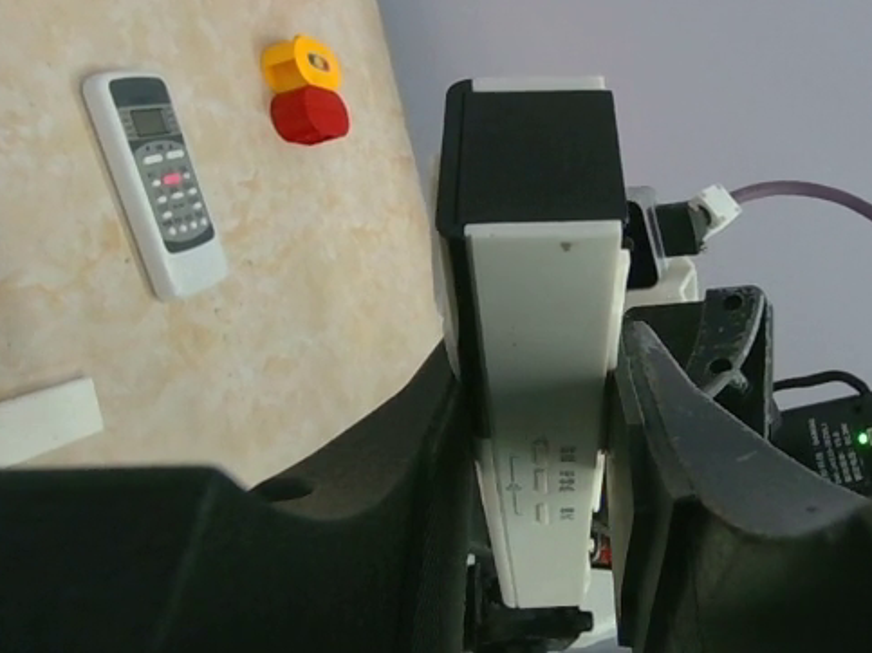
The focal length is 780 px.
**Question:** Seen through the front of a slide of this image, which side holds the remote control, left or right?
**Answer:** left

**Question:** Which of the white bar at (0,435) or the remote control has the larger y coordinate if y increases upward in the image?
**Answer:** the remote control

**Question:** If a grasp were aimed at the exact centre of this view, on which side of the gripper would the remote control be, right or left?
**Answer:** left

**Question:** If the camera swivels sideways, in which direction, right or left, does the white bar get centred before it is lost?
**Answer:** left

